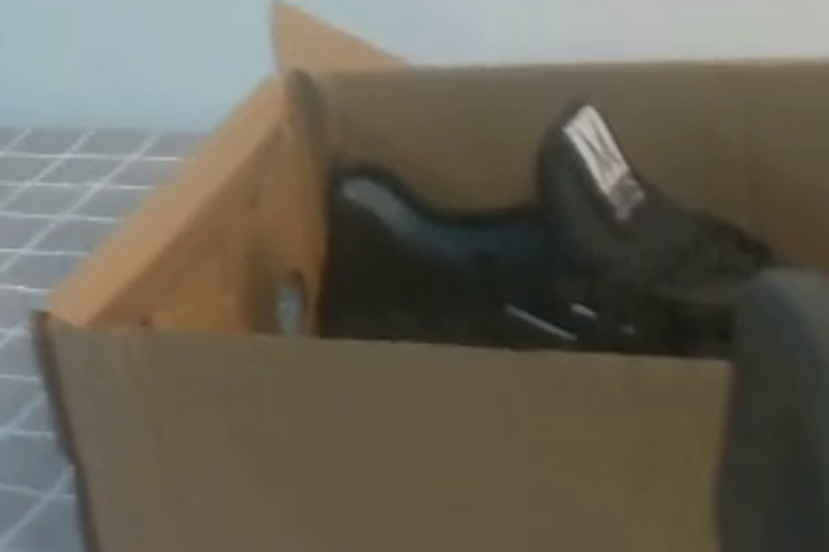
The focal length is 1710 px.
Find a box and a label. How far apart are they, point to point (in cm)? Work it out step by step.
Box: pixel (404, 510), depth ≈ 50.7 cm
Label: pixel (590, 135), depth ≈ 61.7 cm
Offset in the image plane ≈ 13.3 cm
Depth offset = 61.7 - 50.7 = 11.0 cm
Distance = √(offset in the image plane² + depth offset²) = √(13.3² + 11.0²) = 17.3 cm
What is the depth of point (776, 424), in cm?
10.7
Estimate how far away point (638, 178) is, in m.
0.62
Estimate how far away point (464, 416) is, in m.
0.48
